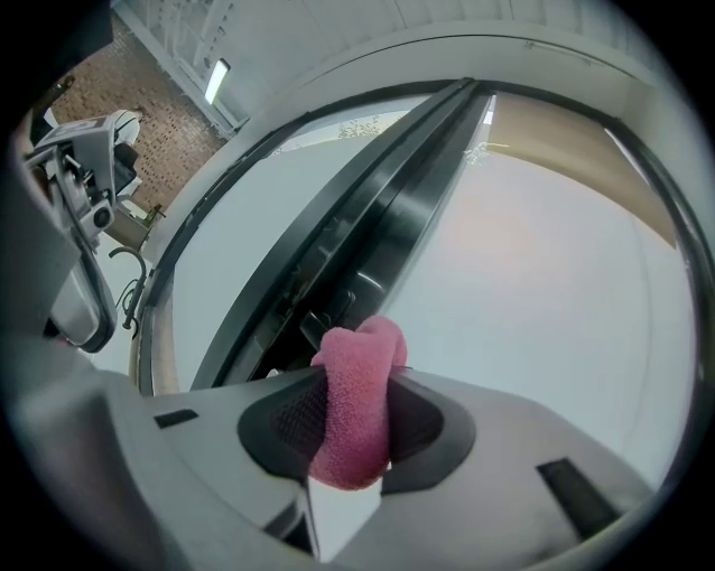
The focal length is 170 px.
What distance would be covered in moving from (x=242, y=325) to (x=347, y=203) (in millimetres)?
209

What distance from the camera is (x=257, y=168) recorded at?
0.956 m

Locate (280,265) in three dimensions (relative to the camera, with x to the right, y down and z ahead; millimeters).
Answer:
(-94, -24, 197)

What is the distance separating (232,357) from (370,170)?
0.323m

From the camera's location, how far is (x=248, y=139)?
1437mm

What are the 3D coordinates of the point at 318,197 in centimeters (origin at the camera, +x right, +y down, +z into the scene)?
(-5.7, -12.8, 22.7)

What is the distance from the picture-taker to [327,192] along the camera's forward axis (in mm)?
225

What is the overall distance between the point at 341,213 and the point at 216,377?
0.906 ft

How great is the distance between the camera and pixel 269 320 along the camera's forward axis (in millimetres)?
188

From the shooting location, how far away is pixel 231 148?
137.2cm

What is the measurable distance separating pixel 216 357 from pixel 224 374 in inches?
0.98

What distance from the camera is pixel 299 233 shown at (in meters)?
0.208

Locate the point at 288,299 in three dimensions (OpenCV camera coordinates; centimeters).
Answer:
(-8.0, 1.7, 19.0)

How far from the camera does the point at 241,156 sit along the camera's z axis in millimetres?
1470

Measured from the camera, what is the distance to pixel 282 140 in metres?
1.136

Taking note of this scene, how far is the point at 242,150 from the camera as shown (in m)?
1.463

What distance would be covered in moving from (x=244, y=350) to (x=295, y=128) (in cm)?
183.9
